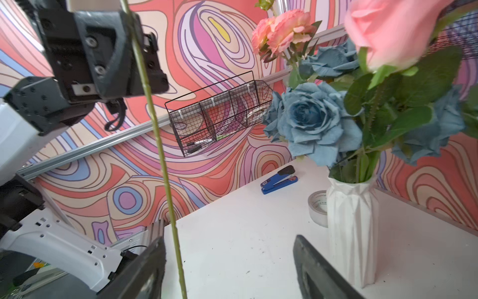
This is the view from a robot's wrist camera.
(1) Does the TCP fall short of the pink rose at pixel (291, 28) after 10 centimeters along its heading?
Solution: Yes.
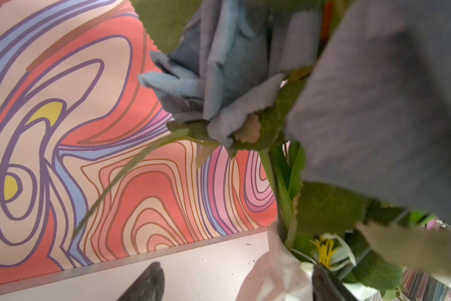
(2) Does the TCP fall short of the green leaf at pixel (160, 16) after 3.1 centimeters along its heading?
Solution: Yes.
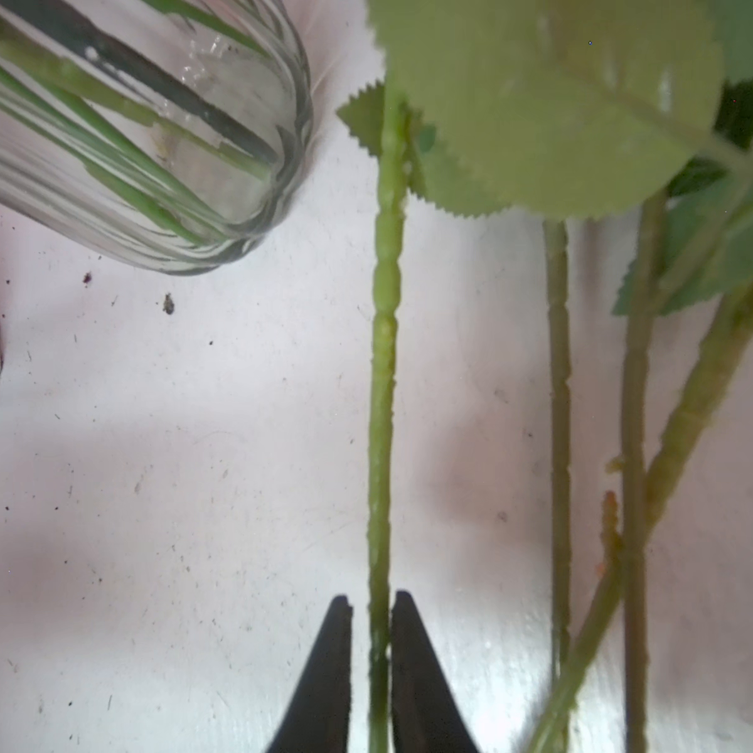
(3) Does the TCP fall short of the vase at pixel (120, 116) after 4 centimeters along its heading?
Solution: Yes.
